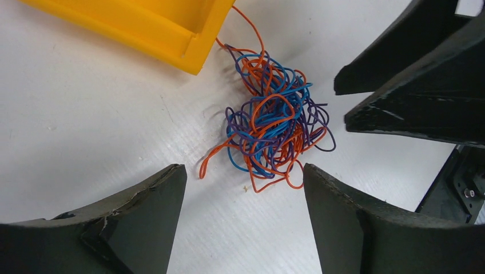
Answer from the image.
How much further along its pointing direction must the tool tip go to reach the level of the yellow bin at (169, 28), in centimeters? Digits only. 7.9
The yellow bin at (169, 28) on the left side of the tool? yes
